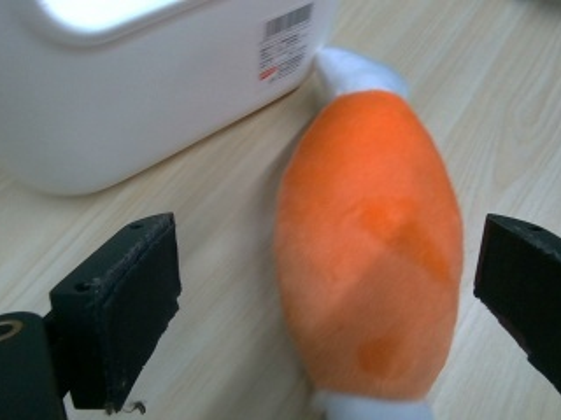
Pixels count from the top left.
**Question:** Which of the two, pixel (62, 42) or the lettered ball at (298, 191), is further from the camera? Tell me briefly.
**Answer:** There isn't a lettered ball in this view.

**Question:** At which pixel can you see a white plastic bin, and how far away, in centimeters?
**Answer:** (123, 97), 13.3 cm

